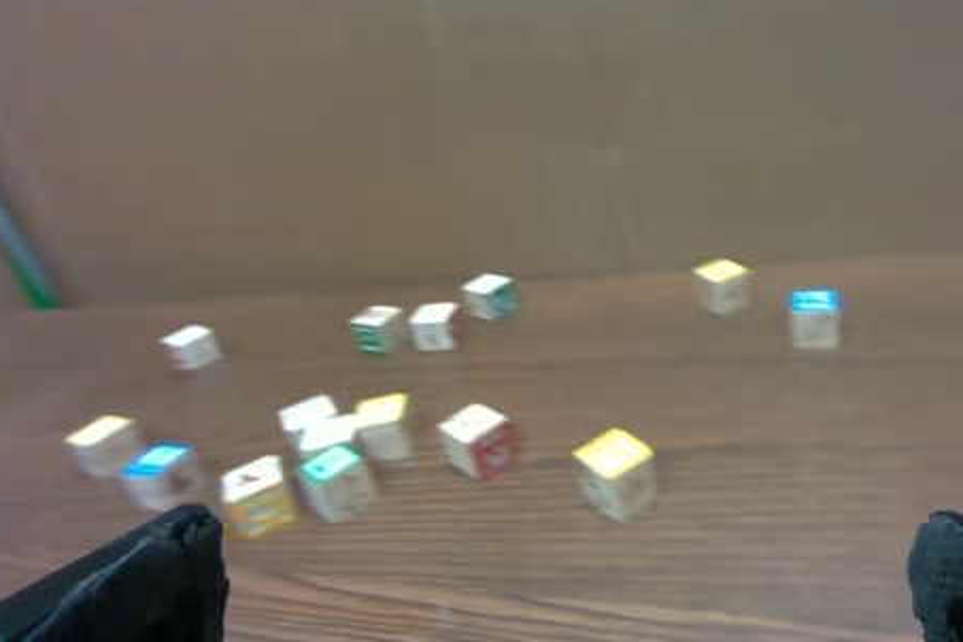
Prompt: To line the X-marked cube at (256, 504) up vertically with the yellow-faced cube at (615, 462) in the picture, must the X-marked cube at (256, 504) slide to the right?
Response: yes

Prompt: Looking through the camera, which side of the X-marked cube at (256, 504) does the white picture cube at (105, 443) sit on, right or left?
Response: left

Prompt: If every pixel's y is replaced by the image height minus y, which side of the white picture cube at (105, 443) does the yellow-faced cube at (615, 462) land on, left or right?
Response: right

